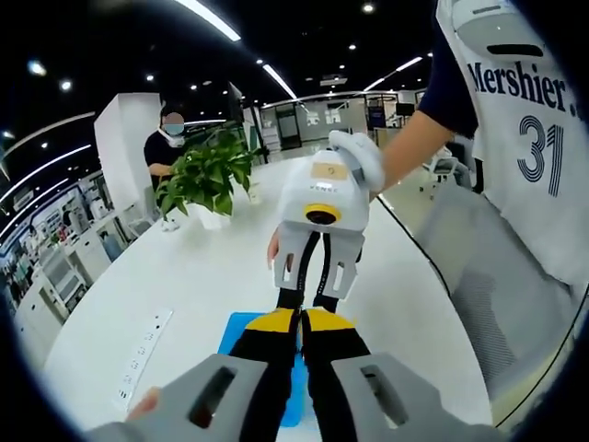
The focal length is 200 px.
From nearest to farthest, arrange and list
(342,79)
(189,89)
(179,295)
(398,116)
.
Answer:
(179,295), (189,89), (398,116), (342,79)

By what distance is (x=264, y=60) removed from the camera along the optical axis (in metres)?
2.752

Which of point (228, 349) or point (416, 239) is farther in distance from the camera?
point (416, 239)

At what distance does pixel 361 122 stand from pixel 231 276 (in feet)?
20.434

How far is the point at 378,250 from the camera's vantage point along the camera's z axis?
16.50 inches

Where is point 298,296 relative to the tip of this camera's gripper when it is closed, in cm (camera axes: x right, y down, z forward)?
(-0.2, 1.0, 5.5)

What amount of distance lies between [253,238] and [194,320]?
308 millimetres

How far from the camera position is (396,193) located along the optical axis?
2486mm

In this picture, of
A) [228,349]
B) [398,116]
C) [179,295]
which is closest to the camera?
[228,349]

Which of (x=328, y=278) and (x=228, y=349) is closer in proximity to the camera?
(x=328, y=278)

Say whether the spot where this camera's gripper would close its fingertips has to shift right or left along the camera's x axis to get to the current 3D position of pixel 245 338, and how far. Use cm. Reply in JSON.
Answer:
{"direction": "left", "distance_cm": 2.6}

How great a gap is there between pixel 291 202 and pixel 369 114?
21.090 feet

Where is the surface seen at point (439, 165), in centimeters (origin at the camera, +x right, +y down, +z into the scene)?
(168.0, -67.2, 175.7)

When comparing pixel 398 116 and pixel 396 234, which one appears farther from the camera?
pixel 398 116

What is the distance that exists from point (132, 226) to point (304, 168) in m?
2.705

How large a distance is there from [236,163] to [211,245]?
11.11 inches

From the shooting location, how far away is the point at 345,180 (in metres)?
0.138

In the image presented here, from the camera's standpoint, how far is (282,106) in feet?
17.661

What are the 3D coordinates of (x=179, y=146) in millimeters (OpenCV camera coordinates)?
(-867, -562, 1177)

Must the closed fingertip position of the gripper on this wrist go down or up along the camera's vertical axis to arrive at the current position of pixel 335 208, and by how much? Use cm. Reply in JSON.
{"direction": "up", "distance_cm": 6.9}

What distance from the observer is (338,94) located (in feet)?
16.482

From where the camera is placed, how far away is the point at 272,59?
3005 millimetres

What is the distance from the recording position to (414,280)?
0.316 metres

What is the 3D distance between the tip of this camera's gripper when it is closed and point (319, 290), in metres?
0.059

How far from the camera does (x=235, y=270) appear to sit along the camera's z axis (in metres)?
0.455

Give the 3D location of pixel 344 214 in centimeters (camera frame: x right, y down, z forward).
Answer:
(3.7, -0.6, 14.4)

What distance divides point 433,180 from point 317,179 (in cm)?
339.1
